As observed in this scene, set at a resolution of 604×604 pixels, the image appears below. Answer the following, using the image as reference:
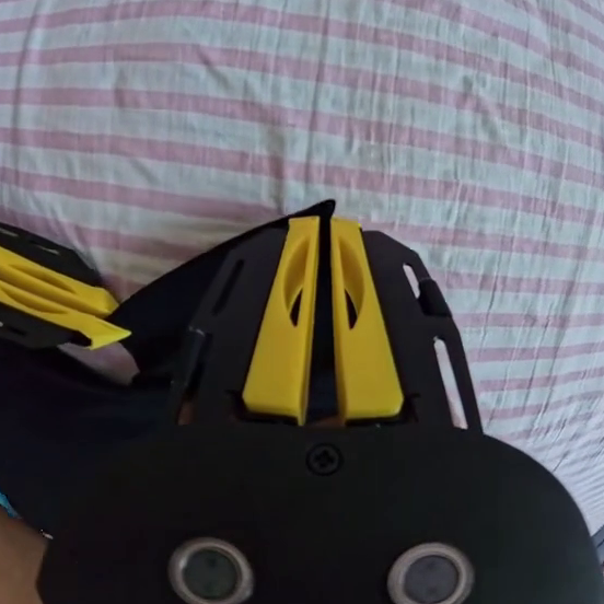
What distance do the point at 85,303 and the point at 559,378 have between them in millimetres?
505

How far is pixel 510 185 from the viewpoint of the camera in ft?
0.726

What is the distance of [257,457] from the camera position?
0.178 ft

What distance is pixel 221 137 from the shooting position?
207mm

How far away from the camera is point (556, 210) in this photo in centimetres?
22.9

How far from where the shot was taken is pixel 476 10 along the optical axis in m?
0.155

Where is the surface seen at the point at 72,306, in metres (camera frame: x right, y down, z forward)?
(-0.174, 0.014, 0.202)

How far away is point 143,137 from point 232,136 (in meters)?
0.075

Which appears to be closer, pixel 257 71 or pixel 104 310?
pixel 257 71

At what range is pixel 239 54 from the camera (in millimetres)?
179

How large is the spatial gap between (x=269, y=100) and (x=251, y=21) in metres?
0.069

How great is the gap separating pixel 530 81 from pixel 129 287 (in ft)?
1.355

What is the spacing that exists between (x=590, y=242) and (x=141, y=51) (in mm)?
482

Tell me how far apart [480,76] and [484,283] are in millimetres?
190

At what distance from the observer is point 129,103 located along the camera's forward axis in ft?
0.628

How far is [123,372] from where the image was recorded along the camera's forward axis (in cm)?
27.6

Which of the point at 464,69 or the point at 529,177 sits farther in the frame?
the point at 529,177

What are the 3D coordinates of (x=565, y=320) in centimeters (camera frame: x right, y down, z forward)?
(29.6, 4.0, 27.6)

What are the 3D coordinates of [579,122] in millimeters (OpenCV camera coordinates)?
(283, -162, 191)

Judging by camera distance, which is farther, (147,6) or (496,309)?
(496,309)

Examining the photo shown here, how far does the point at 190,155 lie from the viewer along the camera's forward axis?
0.211m
